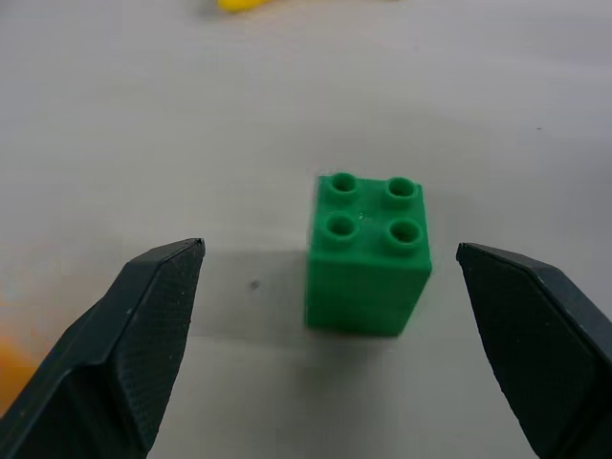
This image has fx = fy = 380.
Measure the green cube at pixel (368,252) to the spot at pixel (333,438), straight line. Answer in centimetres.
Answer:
Roughly 5.0cm.
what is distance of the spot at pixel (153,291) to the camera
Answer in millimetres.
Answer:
Roughly 68mm.
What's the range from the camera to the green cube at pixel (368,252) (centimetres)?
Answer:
Roughly 9.9cm.
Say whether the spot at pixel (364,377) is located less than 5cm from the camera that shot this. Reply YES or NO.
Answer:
NO.
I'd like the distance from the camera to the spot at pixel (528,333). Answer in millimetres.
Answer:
Roughly 71mm.
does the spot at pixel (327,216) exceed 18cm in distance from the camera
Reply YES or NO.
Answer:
NO.
